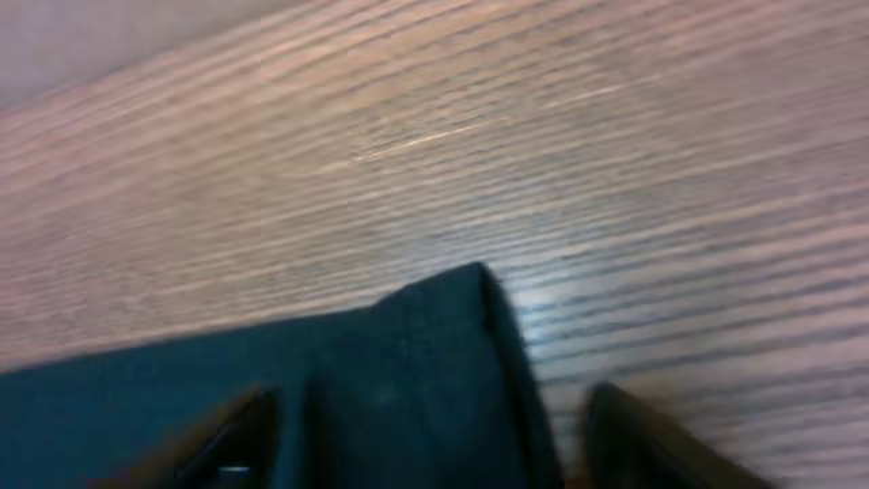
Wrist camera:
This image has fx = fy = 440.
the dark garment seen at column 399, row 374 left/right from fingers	Left 0.008 meters.
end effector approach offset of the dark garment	0.014 meters.
